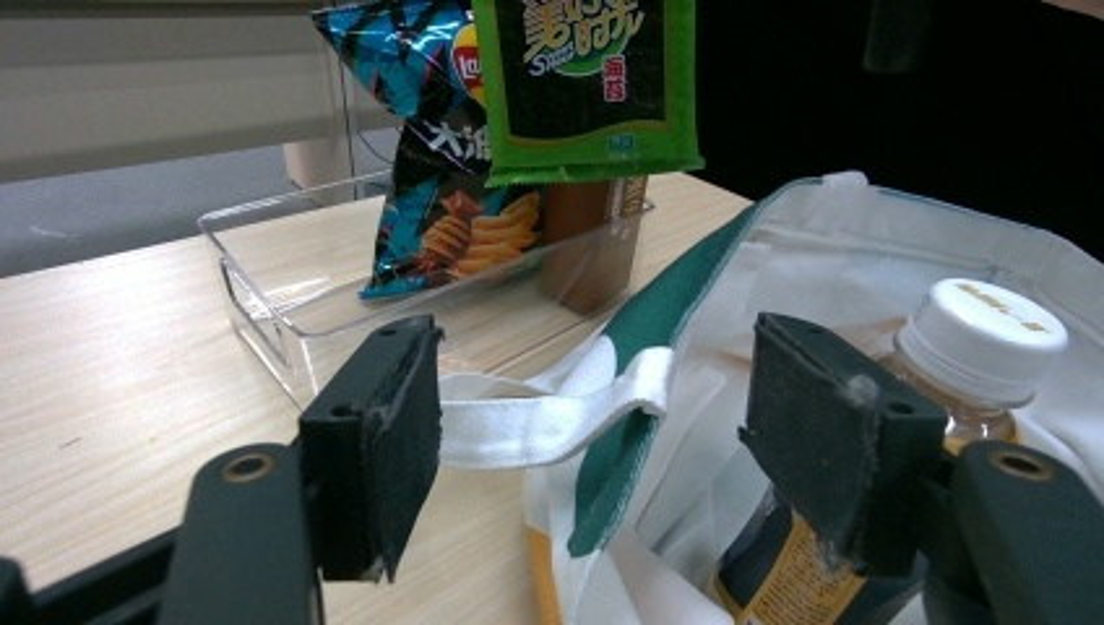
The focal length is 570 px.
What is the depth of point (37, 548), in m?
0.242
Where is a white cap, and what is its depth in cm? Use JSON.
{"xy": [982, 339], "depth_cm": 13.0}
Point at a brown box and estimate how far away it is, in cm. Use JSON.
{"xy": [592, 209], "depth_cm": 36.7}
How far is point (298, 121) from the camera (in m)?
1.556
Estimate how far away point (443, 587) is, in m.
0.244
